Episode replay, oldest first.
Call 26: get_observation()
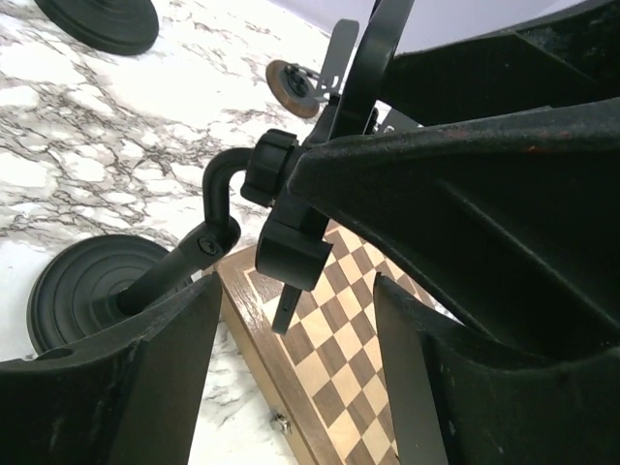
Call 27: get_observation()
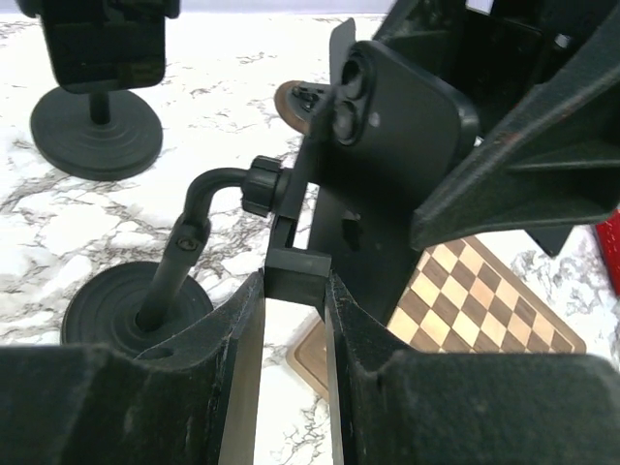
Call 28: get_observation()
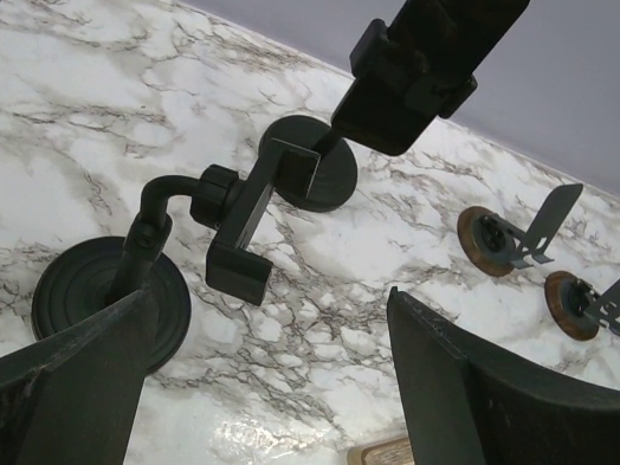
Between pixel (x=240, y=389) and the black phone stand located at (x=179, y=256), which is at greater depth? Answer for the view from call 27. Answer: black phone stand located at (x=179, y=256)
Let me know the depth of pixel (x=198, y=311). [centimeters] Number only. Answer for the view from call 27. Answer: 31.7
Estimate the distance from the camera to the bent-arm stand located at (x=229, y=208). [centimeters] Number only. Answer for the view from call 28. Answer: 18.2
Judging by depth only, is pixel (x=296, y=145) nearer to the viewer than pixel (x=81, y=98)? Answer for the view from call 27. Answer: no
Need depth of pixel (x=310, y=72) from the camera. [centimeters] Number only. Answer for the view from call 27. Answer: 54.9
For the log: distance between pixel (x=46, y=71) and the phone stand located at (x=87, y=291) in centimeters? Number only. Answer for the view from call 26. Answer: 19.2
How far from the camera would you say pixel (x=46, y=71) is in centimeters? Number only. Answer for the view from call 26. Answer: 30.9
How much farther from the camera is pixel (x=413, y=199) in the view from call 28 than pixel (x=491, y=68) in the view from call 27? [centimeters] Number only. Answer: 38.9
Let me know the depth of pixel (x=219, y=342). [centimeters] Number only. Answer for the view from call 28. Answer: 37.3
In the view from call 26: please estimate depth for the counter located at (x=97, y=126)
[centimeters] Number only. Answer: 32.2
